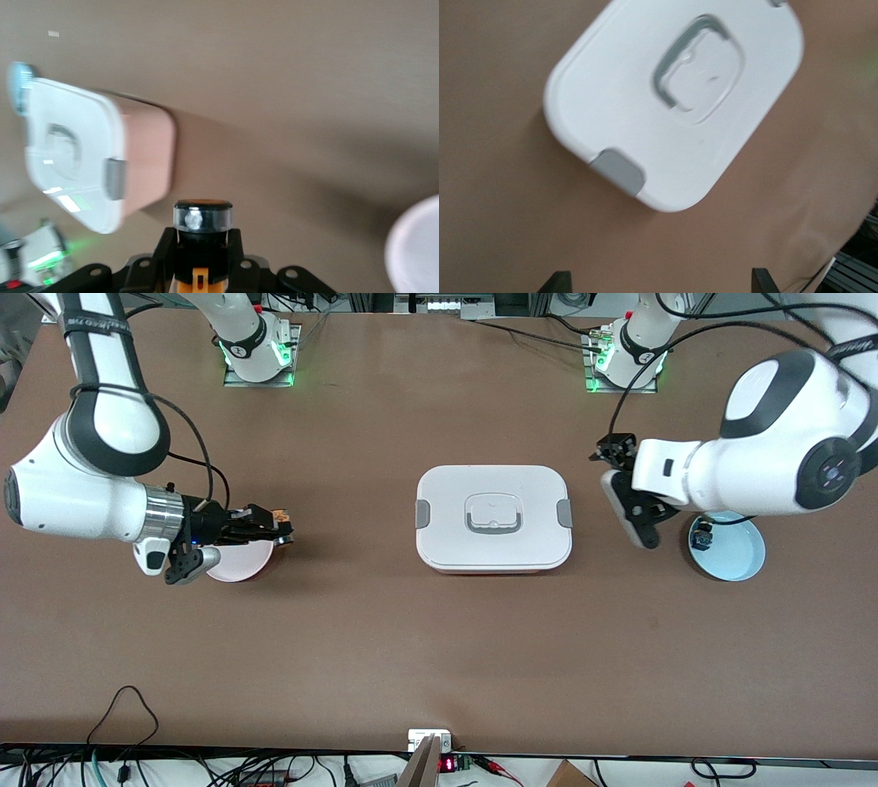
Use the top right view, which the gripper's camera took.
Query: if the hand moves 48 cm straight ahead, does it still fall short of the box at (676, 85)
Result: No.
